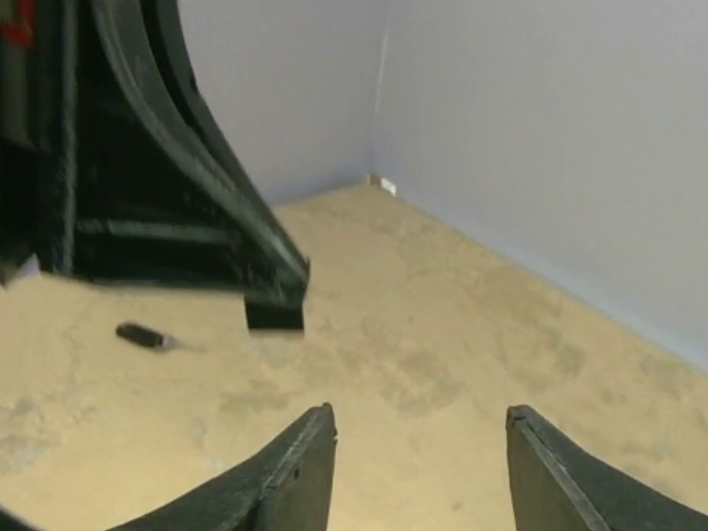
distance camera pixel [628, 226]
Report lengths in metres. 0.716
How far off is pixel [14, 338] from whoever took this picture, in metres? 0.626
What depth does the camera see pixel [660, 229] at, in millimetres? 688
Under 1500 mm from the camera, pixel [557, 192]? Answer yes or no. yes
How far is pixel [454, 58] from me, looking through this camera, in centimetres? 84.1
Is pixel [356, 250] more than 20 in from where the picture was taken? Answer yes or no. yes
